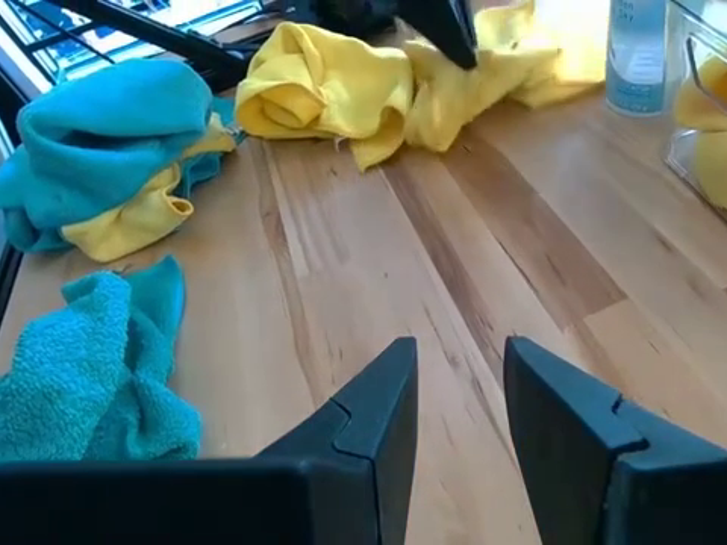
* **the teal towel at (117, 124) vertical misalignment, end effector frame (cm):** up 3.2
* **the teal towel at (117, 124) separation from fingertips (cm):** 36.3
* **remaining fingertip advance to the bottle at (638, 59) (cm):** 27.5
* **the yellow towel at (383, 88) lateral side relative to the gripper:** left
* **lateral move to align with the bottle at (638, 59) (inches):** right 5.5
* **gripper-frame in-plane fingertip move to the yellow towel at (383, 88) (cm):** left 4.7, up 5.6
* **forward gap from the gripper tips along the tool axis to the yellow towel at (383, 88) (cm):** 38.1
